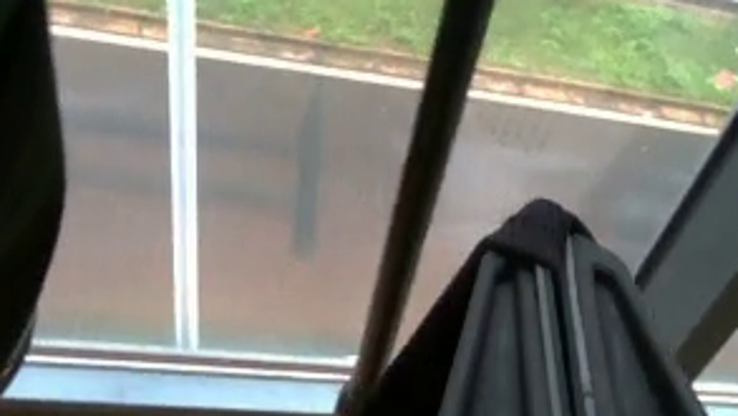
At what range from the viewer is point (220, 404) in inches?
55.05

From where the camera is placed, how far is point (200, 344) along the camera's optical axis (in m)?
1.476

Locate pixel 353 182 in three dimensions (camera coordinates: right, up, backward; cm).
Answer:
(-1.8, 3.5, -121.1)

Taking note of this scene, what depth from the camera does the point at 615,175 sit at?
1163mm

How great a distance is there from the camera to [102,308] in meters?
1.402

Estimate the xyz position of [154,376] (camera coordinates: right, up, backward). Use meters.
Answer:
(-0.359, -0.288, -1.428)

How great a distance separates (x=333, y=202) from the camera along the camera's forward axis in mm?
1243

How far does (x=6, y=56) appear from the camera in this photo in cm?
46.3

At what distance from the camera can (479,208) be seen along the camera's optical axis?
4.024 ft

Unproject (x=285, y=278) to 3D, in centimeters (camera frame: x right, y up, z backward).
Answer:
(-13.2, -11.7, -136.7)

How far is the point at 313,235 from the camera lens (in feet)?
4.246

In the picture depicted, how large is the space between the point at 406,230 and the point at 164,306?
1098 mm

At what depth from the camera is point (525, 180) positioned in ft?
3.889
